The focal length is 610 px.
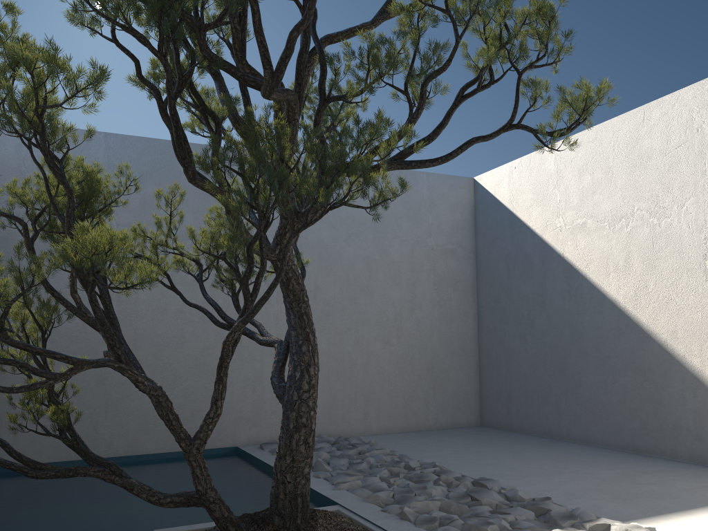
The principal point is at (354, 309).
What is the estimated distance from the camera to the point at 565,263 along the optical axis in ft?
18.3

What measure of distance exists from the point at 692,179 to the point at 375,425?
3.52 m

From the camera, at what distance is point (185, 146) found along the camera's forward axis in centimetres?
226

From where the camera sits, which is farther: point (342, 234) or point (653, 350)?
point (342, 234)

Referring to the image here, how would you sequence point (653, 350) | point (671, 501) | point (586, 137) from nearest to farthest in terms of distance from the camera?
point (671, 501), point (653, 350), point (586, 137)

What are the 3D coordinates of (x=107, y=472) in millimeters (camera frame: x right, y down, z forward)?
(-1019, 673, 2528)

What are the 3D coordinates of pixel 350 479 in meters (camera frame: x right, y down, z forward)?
(-0.02, 1.10, 3.97)

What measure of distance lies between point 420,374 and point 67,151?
15.8 feet

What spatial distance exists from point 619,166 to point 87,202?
413 cm

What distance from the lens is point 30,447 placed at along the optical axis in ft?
15.9

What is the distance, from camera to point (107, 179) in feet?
9.62

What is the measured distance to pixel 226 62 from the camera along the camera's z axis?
2.05m

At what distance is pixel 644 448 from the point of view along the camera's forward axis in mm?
4794

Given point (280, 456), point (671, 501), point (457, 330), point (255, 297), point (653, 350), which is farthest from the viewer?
point (457, 330)

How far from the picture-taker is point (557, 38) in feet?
7.17

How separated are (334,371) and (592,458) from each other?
2.46 meters

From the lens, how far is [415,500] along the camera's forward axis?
133 inches

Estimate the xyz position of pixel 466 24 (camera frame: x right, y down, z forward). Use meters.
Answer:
(0.36, -0.92, 1.97)

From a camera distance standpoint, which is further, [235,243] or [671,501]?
[671,501]

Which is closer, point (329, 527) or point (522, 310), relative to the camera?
point (329, 527)

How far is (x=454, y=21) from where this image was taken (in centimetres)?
201

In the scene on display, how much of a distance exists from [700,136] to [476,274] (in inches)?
109

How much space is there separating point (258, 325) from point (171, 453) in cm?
272
